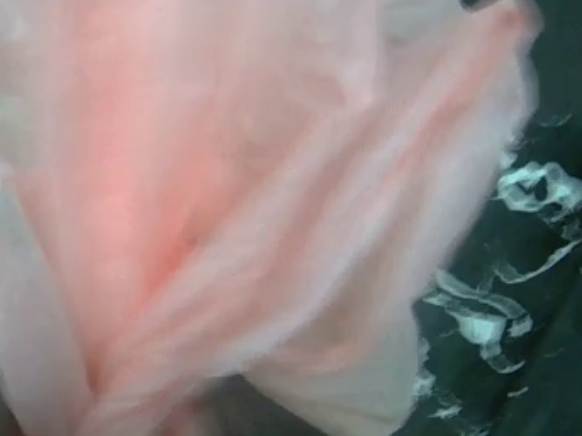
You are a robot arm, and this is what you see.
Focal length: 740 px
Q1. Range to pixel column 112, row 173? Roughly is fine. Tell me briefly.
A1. Roughly 12 centimetres.

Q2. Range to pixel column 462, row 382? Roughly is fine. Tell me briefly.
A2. Roughly 40 centimetres.

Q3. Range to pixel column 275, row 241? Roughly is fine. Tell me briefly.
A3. Roughly 12 centimetres.

